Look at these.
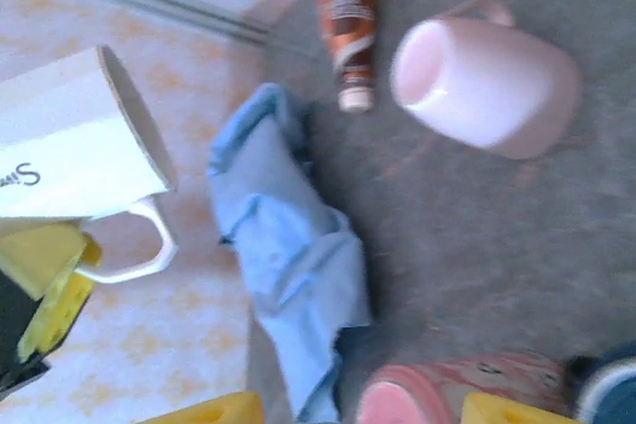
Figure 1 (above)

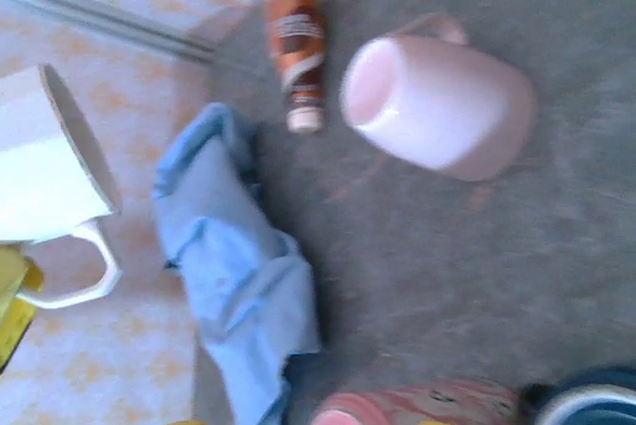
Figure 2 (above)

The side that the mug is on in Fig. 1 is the right.
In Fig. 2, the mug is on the right.
